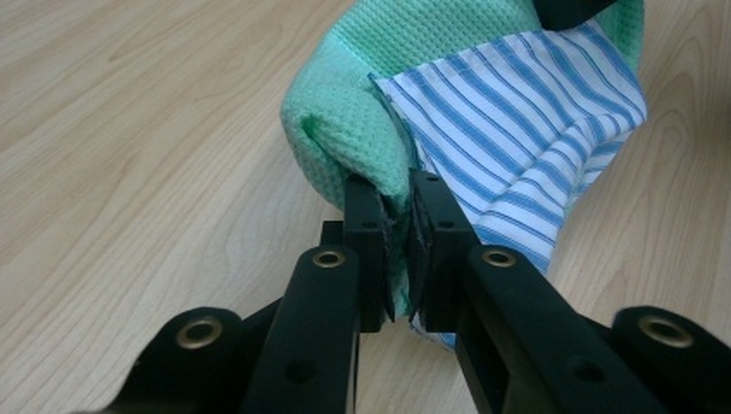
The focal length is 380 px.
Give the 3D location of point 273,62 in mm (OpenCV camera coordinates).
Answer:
(-56, -87, 224)

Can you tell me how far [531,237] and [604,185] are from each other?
11.7cm

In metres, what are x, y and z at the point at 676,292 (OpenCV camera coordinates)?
(0.145, 0.040, 0.173)

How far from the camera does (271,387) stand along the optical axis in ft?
0.16

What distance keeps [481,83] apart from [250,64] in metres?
0.15

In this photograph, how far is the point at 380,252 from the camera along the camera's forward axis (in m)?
0.08

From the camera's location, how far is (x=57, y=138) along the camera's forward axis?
19.3cm

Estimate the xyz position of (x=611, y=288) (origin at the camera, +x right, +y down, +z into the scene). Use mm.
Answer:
(113, 38, 172)

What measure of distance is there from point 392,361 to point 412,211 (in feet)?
0.27

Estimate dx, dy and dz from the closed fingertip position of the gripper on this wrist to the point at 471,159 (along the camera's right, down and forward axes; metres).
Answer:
(0.025, -0.018, 0.012)

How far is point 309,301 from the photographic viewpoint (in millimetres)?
62

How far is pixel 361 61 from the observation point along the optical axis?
0.427 ft

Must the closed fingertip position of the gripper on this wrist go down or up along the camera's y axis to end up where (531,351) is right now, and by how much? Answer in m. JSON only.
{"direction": "down", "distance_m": 0.018}

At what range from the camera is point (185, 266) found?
0.546ft

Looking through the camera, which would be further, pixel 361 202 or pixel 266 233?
pixel 266 233

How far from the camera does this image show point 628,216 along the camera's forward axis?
0.622ft

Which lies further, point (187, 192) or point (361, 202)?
point (187, 192)

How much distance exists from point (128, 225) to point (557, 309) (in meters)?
0.18

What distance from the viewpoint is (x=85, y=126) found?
19.8cm

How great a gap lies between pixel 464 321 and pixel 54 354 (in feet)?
0.54

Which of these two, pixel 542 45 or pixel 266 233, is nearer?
pixel 542 45

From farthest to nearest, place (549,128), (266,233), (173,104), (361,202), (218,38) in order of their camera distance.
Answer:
1. (218,38)
2. (173,104)
3. (266,233)
4. (549,128)
5. (361,202)

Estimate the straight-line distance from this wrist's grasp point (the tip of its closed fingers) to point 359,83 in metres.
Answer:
0.04

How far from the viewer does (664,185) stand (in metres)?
0.20

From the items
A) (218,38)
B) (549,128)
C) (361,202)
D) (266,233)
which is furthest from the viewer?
(218,38)

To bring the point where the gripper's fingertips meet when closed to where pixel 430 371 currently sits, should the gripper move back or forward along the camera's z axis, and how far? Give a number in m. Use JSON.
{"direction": "forward", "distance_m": 0.040}

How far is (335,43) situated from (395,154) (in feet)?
0.19
